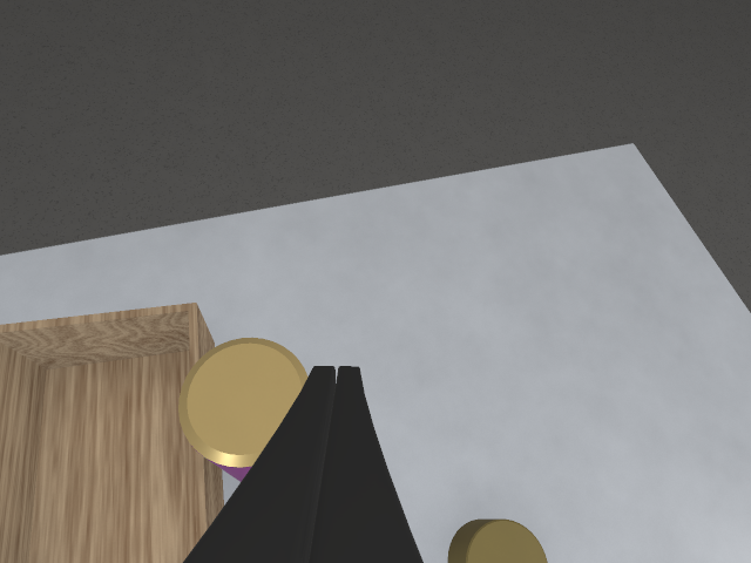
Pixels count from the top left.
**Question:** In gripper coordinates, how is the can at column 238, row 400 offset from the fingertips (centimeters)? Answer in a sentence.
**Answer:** Measured from the fingertips in the gripper frame, the can at column 238, row 400 lies 4.4 centimetres to the left, 4.0 centimetres down and 4.6 centimetres forward.

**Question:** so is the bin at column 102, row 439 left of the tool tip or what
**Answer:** Yep

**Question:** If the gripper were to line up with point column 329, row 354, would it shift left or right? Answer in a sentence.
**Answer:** Horizontally, point column 329, row 354 is offset from the gripper to the left.

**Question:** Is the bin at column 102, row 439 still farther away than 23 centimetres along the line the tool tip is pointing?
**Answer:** Nope

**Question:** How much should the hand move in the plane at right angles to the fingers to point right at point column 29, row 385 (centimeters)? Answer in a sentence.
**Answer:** Depth aside, aligning with point column 29, row 385 needs a move of 19.7 centimetres to the left and 8.6 centimetres down.

